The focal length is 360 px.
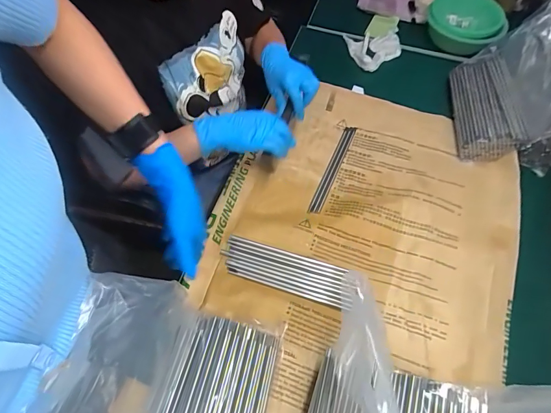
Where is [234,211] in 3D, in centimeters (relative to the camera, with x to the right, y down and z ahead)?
(-7.6, 1.0, 67.4)

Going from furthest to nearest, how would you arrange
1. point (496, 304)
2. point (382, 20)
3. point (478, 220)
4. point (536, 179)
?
point (382, 20) > point (536, 179) > point (478, 220) > point (496, 304)

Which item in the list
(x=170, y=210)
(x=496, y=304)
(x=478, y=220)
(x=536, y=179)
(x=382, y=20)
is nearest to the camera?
(x=170, y=210)

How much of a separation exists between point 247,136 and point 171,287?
0.279 metres

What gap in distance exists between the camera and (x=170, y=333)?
18.89 inches

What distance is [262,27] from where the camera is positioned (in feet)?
2.806

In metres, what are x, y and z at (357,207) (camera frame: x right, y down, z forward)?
(0.153, 0.002, 0.695)

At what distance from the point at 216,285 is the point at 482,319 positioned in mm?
428

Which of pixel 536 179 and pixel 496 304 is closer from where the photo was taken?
pixel 496 304

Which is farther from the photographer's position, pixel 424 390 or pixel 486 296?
pixel 486 296

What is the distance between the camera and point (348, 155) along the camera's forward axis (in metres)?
0.772

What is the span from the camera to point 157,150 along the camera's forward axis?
43.0 centimetres

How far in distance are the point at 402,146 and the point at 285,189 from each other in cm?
27.5

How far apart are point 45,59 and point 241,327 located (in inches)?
16.62

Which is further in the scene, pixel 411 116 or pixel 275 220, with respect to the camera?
pixel 411 116

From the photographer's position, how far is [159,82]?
69.0cm

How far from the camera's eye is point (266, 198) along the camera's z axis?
2.281ft

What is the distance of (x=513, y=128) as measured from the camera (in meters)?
0.711

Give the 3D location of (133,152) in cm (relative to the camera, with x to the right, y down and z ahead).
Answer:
(-17.0, -6.4, 42.5)

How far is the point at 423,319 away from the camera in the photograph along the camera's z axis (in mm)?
587

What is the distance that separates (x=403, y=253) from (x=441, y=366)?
18.4cm

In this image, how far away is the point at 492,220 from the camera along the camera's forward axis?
68.8cm

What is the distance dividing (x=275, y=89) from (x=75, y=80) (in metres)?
0.409
